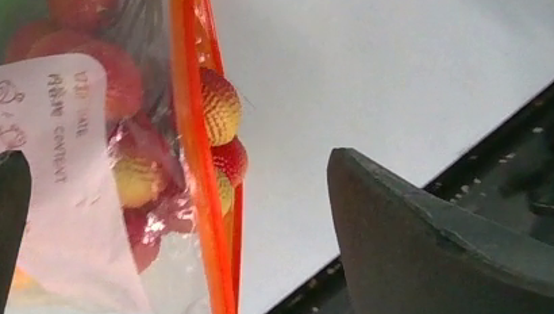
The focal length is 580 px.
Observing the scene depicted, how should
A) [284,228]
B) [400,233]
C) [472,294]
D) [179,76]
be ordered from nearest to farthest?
[472,294] < [400,233] < [179,76] < [284,228]

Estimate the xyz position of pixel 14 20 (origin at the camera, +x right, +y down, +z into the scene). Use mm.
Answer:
(-134, -69, 275)

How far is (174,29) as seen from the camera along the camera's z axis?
0.730ft

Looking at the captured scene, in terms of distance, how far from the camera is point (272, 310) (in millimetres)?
359

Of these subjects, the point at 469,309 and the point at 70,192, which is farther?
the point at 70,192

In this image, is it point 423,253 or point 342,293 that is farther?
point 342,293

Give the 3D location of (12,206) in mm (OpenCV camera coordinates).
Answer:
(-62, 12, 130)

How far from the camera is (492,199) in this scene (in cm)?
33.7

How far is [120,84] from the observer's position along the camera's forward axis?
9.08 inches

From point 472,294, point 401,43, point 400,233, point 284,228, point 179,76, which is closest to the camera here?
point 472,294

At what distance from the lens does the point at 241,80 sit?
322 millimetres

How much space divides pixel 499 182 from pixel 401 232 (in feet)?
0.812

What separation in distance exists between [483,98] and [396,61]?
0.161 ft

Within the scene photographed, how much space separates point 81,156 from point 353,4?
0.169 metres

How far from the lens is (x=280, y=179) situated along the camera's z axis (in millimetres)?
337

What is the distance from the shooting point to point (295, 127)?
32.9 cm

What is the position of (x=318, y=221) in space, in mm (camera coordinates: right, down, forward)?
(22, 35, 343)

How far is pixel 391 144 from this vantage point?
0.332 meters

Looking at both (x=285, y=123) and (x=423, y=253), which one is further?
(x=285, y=123)

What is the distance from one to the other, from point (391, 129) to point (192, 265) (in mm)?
140

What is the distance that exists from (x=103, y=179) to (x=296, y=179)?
13.9 centimetres

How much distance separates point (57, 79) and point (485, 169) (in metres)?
0.230

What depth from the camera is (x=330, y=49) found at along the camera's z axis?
12.54 inches
